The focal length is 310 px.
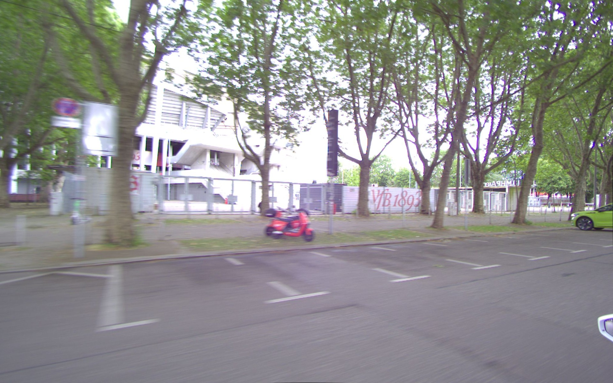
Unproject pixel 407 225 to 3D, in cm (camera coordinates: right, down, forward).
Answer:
(505, 156, 1607)

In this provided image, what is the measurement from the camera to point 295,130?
24.1 meters

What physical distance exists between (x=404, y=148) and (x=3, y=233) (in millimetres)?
23870

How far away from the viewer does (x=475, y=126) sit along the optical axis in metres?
30.6

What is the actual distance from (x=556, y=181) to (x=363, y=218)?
81.1 metres

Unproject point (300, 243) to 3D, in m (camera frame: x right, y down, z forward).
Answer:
(-0.26, 1.56, 10.19)

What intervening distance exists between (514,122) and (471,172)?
5540 mm

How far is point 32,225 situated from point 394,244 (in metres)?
14.1

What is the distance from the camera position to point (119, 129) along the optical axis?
849 cm

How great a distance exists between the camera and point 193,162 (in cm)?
6339

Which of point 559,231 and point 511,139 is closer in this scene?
point 559,231

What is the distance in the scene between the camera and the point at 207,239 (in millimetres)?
10345

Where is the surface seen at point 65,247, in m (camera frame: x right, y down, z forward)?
(-6.66, 1.41, 8.61)

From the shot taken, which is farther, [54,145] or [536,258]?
[54,145]

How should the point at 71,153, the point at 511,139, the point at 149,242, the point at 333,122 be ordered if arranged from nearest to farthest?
the point at 149,242, the point at 333,122, the point at 511,139, the point at 71,153

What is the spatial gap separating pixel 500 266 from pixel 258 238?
7.14 meters

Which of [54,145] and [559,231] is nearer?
[559,231]

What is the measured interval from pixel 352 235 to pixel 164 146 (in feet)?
201

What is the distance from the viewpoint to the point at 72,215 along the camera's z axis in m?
17.0

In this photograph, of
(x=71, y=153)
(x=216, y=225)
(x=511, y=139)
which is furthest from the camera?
(x=71, y=153)

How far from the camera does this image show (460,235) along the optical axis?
13399mm

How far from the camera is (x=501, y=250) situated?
9.27 metres

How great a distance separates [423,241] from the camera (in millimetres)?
11376
